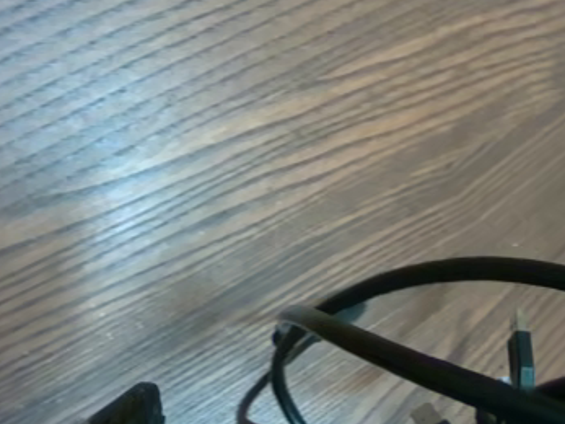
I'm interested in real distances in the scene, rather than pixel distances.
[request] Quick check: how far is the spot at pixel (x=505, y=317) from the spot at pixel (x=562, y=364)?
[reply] They're about 67 millimetres apart.
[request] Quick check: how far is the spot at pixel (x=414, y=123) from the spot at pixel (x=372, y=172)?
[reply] They're about 40 millimetres apart.
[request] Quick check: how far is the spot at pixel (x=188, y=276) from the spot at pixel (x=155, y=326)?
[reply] They're about 26 millimetres apart.
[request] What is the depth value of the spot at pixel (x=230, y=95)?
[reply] 254 millimetres or so.
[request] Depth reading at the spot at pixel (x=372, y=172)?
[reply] Around 284 millimetres.
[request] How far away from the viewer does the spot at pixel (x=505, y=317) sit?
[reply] About 323 millimetres from the camera.
